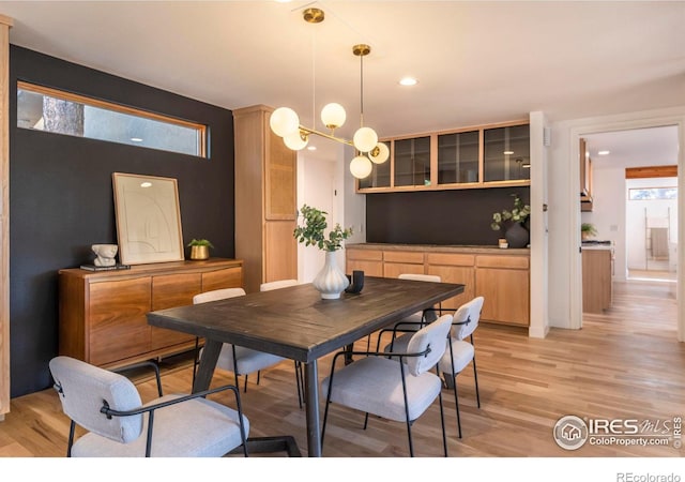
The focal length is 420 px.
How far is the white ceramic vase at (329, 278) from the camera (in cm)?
246.7
